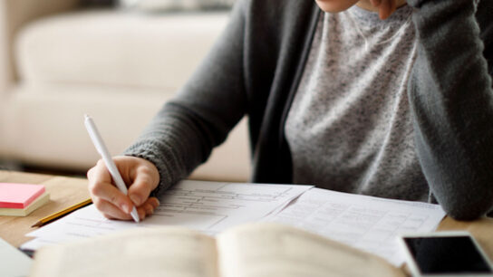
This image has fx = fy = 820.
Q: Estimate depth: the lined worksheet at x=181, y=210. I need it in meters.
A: 0.924 meters
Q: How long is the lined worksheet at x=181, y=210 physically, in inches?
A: 12.8 inches
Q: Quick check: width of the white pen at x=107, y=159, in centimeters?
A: 0.9 centimeters
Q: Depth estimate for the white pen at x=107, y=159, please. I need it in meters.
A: 0.910 meters
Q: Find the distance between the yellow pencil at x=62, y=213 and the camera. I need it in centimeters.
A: 92.4 centimeters
